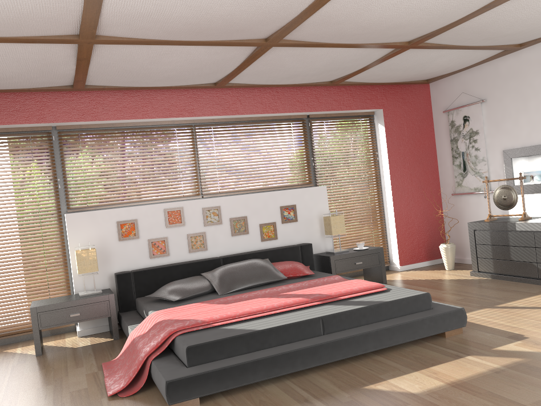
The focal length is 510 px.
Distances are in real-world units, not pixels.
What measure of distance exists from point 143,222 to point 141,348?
78.7 inches

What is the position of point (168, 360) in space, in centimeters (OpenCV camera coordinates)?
(-64, 99, 319)

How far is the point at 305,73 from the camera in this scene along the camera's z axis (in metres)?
5.05

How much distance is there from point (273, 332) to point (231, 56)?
2.36 metres

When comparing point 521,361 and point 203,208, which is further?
point 203,208

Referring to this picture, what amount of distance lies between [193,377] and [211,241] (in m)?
2.67

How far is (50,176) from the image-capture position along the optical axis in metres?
5.17

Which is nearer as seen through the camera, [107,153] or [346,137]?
[107,153]

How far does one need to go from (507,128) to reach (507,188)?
78 cm

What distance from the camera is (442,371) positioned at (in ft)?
9.78

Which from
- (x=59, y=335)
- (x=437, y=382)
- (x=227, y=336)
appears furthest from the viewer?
(x=59, y=335)

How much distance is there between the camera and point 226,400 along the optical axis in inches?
115

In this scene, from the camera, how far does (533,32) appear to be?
14.7ft

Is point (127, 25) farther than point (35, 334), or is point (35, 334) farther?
point (35, 334)

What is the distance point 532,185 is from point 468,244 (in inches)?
49.5

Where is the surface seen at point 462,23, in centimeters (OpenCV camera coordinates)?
(155, -145, 410)

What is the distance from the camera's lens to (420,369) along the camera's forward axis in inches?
120

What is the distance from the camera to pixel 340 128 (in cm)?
652

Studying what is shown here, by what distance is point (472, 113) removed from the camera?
6.16m

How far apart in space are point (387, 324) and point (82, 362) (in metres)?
2.41

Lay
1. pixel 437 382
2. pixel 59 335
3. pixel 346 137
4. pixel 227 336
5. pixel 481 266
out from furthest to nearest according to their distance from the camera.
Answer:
pixel 346 137 > pixel 481 266 > pixel 59 335 > pixel 227 336 > pixel 437 382

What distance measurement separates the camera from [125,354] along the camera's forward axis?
377cm

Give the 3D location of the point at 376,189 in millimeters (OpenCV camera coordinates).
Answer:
(1390, -180, 6639)
